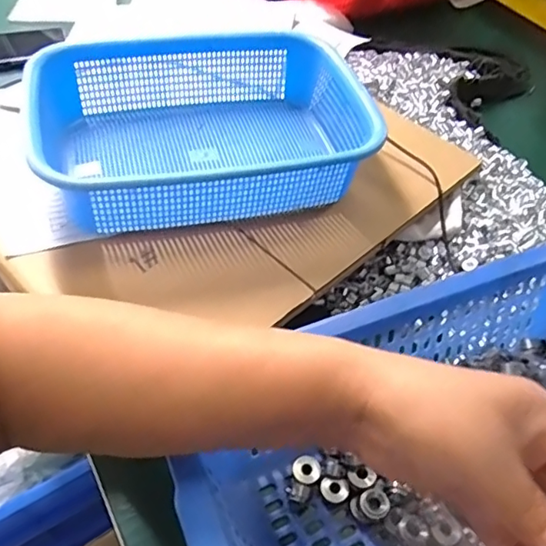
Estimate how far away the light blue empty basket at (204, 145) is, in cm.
49.5
